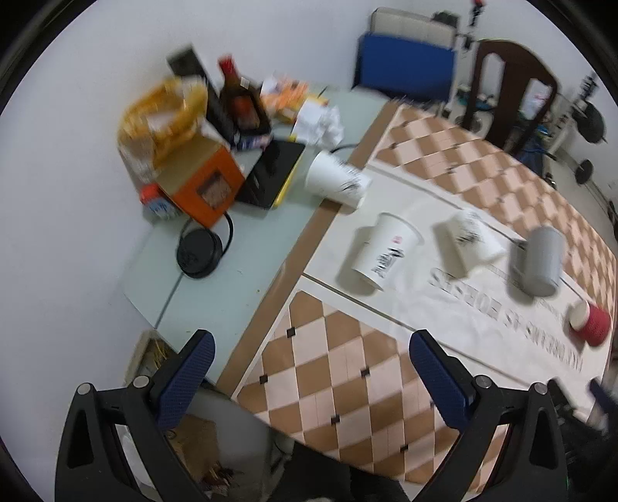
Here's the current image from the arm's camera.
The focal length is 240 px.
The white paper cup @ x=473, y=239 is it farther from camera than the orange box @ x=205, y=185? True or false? False
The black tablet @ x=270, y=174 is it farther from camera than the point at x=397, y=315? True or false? True
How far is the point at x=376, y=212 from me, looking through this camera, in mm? Roughly 391 millimetres
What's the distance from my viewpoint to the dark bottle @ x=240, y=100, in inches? Roughly 15.4 inches
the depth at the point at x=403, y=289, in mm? Roughly 348 millimetres
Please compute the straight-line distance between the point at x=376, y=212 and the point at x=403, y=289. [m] Roughly 0.137 metres
